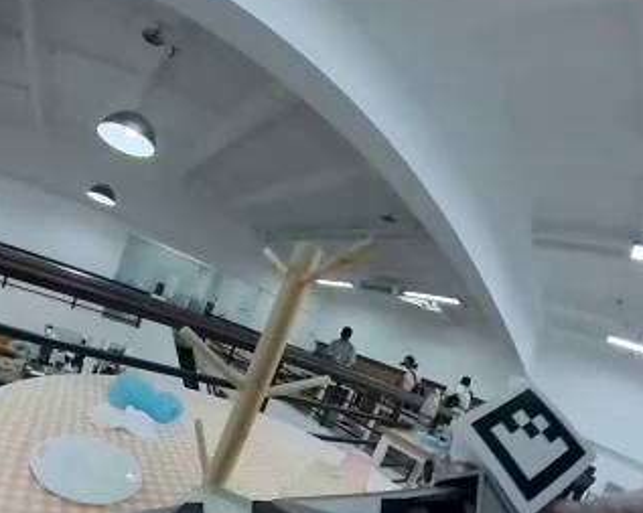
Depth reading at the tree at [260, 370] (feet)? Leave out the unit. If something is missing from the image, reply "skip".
0.7
